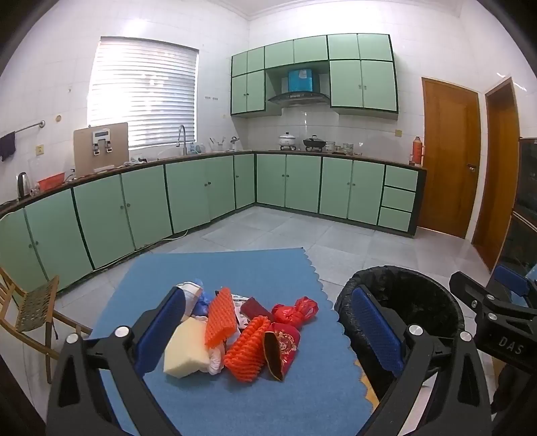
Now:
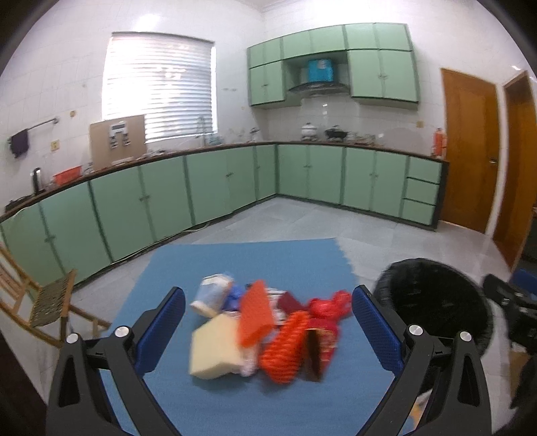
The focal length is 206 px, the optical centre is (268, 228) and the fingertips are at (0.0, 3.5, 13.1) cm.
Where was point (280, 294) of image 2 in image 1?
[245, 300]
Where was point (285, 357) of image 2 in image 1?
[246, 357]
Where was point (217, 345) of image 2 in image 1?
[187, 346]
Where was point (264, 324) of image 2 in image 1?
[228, 327]
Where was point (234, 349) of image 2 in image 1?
[202, 350]
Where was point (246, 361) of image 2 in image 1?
[212, 360]
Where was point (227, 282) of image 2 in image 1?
[197, 289]
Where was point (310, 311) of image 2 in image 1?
[272, 316]
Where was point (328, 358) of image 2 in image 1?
[288, 359]
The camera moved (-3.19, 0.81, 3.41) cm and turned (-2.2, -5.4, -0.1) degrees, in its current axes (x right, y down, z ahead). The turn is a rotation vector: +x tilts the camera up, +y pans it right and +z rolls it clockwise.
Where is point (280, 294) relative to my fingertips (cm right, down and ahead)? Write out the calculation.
Match in image 1: (245, 300)
Lens distortion: too large to triangulate
Depth ≈ 37.3 cm
Right of the camera ≈ 2.1 cm
Down from the camera ≈ 12.5 cm
From the fingertips = (right, down, depth) - fingertips = (2.1, 12.5, 37.3) - (0.0, 3.5, 13.1) = (2.1, 9.0, 24.2) cm
Between the fingers? no
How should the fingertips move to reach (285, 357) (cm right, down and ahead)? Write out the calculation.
Match in image 1: (246, 357)
Lens distortion: too large to triangulate
Depth ≈ 23.1 cm
Right of the camera ≈ 2.2 cm
Down from the camera ≈ 17.0 cm
From the fingertips = (right, down, depth) - fingertips = (2.2, 17.0, 23.1) - (0.0, 3.5, 13.1) = (2.2, 13.5, 10.0) cm
Between the fingers? no
